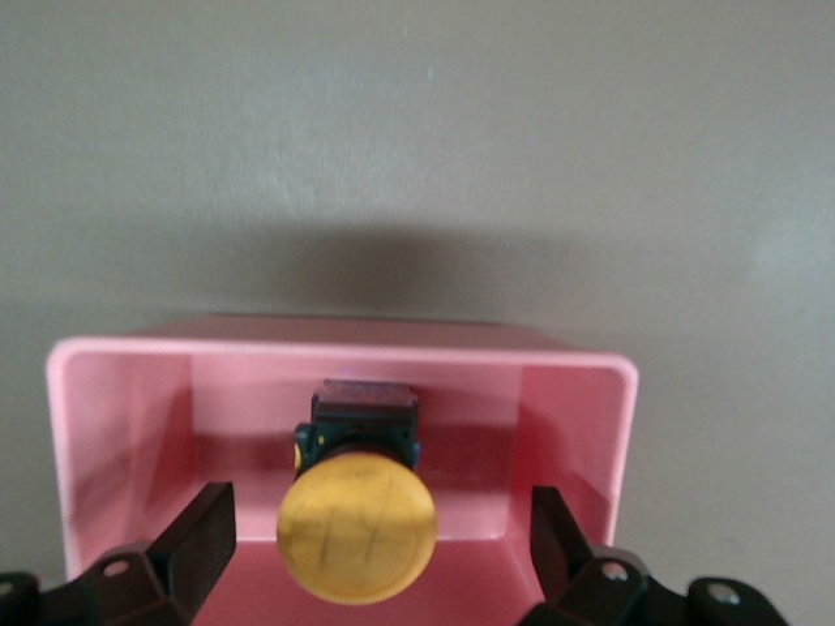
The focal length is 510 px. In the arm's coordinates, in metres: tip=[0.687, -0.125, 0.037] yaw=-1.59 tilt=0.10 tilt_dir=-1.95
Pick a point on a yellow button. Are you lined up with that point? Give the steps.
Yellow button: at (358, 521)
Spot straight below the gripper: (387, 498)
Gap right in the image ≈ -0.008 m
Gap up in the image ≈ 0.020 m (measured parallel to the ground, though from here the point appears below the landing spot)
Image right, in the arm's axes = (cos(yaw), sin(yaw)) = (cos(-1.59), sin(-1.59)) = (-0.019, -1.000)
Image up, in the arm's axes = (-sin(yaw), cos(yaw)) = (1.000, -0.019)
Move = gap right × image right + gap up × image up = -0.008 × (-0.019, -1.000) + 0.020 × (1.000, -0.019) = (0.020, 0.008) m
New position = tip + move = (0.687, -0.125) + (0.020, 0.008) = (0.707, -0.117) m
Distance to move = √(0.020² + 0.008²) = 0.022 m
Lined up (within 0.02 m)? 0.022 ≥ 0.02, so no
